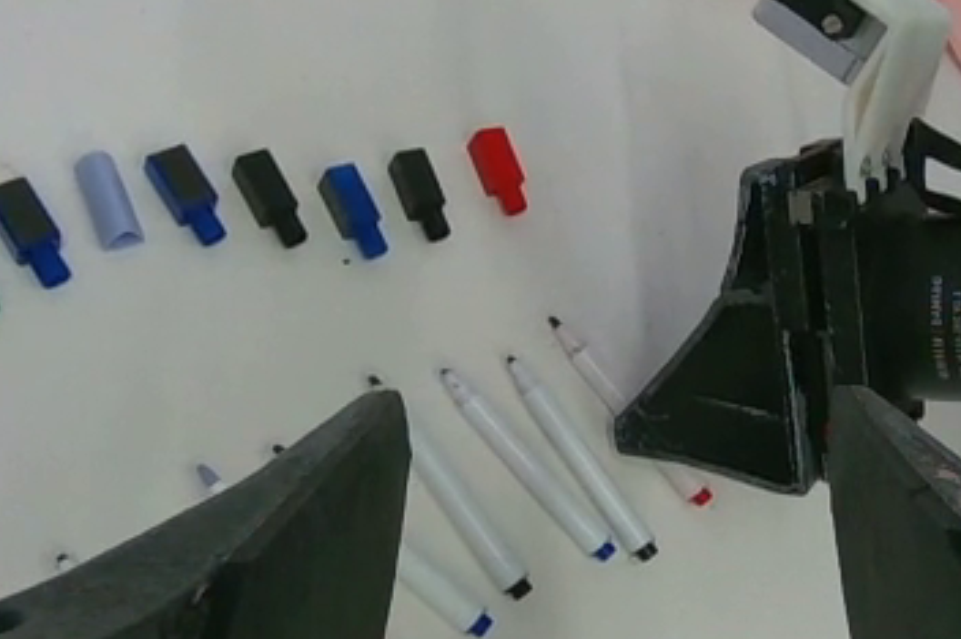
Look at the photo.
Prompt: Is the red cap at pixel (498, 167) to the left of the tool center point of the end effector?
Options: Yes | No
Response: Yes

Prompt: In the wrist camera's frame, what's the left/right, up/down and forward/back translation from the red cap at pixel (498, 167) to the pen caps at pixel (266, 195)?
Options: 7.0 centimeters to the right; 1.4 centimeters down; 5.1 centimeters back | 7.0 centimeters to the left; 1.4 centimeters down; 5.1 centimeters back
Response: 7.0 centimeters to the left; 1.4 centimeters down; 5.1 centimeters back

